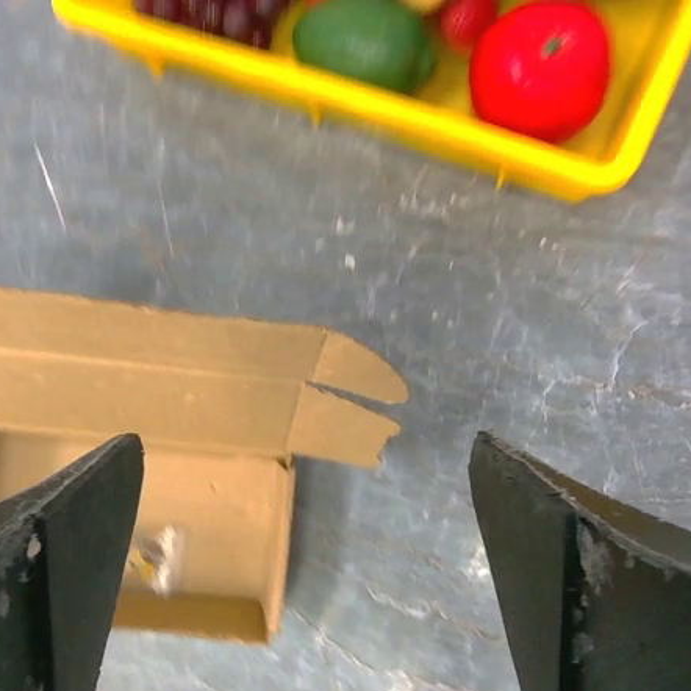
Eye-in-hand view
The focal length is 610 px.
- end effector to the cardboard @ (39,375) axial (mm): 81
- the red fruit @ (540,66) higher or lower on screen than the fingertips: higher
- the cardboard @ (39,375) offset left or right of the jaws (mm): left 110
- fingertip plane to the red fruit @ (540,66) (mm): 237
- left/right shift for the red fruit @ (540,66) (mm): right 121
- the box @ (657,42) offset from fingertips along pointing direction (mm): 259
